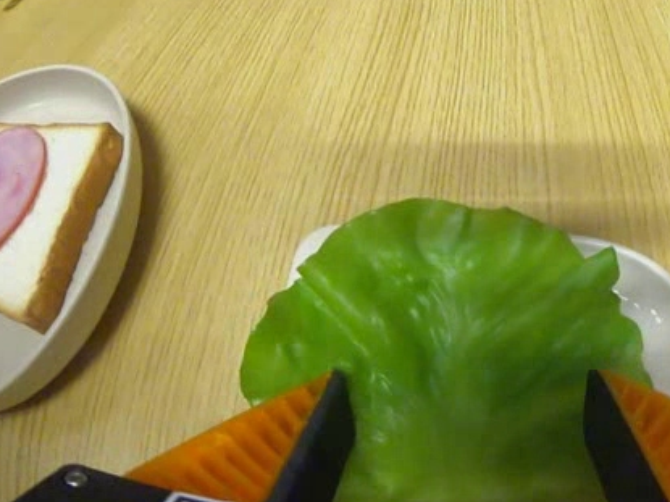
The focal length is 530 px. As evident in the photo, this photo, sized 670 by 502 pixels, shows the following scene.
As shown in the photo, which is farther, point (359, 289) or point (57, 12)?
point (57, 12)

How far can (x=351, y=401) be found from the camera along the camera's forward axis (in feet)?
0.469

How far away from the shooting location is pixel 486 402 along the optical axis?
0.428ft

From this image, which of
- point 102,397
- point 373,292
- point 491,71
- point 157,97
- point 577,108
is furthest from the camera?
point 157,97

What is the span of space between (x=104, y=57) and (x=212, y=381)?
25.4 cm

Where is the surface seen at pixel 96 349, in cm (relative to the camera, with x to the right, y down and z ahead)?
(-9.9, 4.8, 19.8)

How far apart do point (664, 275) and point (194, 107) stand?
0.235 m

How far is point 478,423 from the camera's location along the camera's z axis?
129 millimetres

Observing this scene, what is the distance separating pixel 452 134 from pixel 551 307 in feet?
0.377

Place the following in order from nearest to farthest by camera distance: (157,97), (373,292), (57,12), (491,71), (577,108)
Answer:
(373,292) < (577,108) < (491,71) < (157,97) < (57,12)

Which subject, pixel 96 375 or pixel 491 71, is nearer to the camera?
pixel 96 375

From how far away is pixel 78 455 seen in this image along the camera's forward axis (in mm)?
175

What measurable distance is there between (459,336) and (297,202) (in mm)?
107

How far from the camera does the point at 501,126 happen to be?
0.716 ft

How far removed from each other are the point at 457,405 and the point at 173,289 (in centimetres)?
12.5

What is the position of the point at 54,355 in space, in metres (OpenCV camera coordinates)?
(-0.102, 0.046, 0.168)

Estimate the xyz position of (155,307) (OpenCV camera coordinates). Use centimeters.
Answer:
(-7.2, 2.7, 20.4)

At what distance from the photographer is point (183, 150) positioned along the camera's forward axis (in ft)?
0.807

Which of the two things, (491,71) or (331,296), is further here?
(491,71)

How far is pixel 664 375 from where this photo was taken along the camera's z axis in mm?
146

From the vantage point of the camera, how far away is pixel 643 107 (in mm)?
206

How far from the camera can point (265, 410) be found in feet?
0.432

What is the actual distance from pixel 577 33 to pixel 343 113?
0.139m
